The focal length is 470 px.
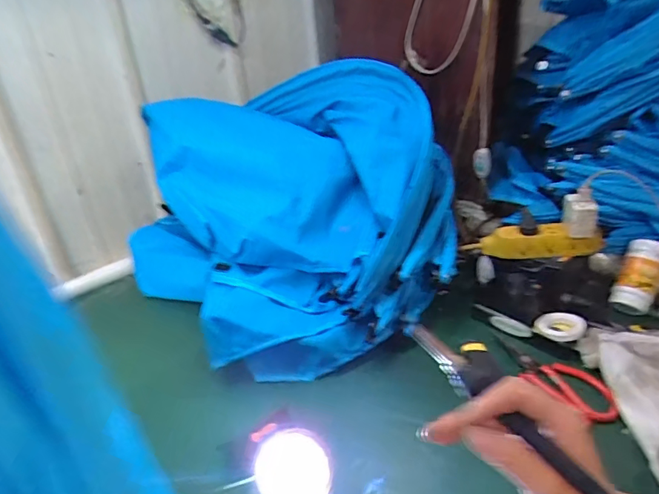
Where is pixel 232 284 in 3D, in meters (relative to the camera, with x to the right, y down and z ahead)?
(-0.144, 0.056, 0.700)

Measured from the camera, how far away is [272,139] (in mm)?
796

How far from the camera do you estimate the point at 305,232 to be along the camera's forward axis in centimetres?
71.3

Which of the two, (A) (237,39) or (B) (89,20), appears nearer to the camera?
(B) (89,20)

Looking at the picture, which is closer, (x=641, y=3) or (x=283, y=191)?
(x=283, y=191)

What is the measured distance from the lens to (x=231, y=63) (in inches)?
35.72

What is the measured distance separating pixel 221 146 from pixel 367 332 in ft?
1.205

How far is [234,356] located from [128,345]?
23.5cm

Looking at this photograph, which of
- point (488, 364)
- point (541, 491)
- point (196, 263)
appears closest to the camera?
point (541, 491)

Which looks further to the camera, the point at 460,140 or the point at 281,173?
the point at 460,140

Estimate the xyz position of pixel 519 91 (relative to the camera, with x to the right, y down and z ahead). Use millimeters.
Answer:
(400, -328, 995)

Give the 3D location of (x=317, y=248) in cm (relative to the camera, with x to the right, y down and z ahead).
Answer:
(-1.9, 0.2, 70.8)

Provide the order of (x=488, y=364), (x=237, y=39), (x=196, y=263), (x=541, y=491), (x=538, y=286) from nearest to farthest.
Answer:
(x=541, y=491) < (x=488, y=364) < (x=538, y=286) < (x=196, y=263) < (x=237, y=39)

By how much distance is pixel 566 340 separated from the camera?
0.665 m

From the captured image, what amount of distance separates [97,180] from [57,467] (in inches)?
30.27

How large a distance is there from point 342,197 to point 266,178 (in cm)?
12.5

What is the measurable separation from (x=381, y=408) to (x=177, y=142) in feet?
1.631

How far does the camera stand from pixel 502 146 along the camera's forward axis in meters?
1.071

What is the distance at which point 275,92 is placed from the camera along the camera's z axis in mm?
976

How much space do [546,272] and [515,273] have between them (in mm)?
45

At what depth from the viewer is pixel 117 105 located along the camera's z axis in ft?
2.758

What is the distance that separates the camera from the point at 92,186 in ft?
2.801

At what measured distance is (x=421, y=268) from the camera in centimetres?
73.3
